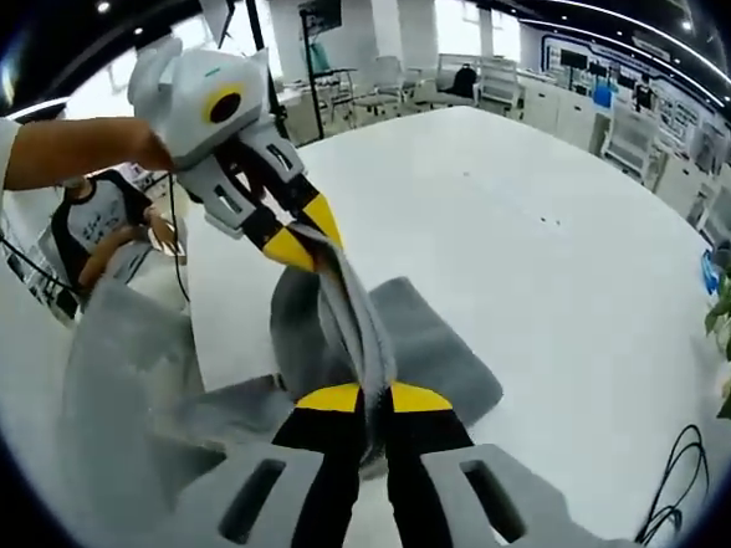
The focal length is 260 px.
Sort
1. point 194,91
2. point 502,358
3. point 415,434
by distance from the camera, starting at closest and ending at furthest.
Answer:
1. point 415,434
2. point 194,91
3. point 502,358

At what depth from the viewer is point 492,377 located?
0.236m

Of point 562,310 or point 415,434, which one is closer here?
point 415,434

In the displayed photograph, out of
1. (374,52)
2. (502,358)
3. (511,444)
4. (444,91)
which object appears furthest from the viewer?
(374,52)

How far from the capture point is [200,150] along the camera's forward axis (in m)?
0.138

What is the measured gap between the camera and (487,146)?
2.062 ft

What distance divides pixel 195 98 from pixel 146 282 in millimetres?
813

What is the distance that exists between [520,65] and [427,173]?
657.7 cm

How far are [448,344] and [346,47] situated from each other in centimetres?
515.5

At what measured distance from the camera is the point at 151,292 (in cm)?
58.6

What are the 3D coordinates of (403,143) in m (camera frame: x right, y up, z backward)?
(0.107, 0.369, -0.675)

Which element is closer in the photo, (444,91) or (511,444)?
(511,444)

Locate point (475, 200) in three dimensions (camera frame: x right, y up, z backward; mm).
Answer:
(209, 138, -455)

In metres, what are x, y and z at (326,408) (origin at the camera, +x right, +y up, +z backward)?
(-0.014, -0.048, -0.084)

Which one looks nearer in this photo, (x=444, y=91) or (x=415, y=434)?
(x=415, y=434)

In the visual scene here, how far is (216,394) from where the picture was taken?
0.244 meters

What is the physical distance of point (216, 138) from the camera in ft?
0.459

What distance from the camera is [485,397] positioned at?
0.226m

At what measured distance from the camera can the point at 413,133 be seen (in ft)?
2.404

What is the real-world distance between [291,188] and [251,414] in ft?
0.757

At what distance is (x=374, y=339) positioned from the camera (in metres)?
0.125

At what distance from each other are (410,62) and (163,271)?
4.575m

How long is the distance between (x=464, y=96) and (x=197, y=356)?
2944 mm
